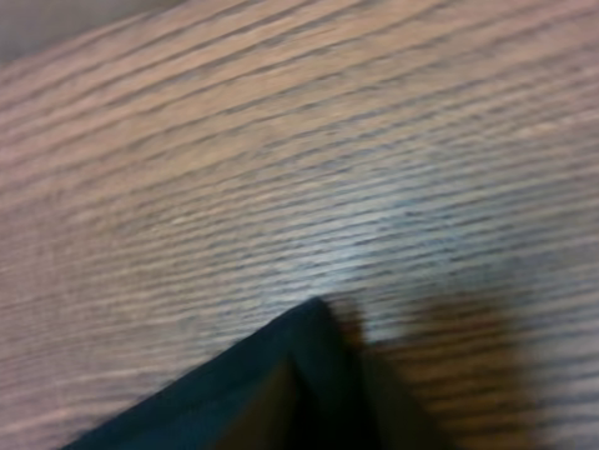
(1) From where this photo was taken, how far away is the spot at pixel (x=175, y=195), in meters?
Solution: 0.127
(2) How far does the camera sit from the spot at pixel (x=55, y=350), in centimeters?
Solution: 12.4
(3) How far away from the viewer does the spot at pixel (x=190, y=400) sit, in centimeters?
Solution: 10.6
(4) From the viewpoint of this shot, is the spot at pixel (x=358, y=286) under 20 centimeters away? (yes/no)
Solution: yes
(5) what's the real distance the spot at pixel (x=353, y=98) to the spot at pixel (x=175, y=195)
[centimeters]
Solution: 6.1
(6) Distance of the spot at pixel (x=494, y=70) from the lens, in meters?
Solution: 0.109
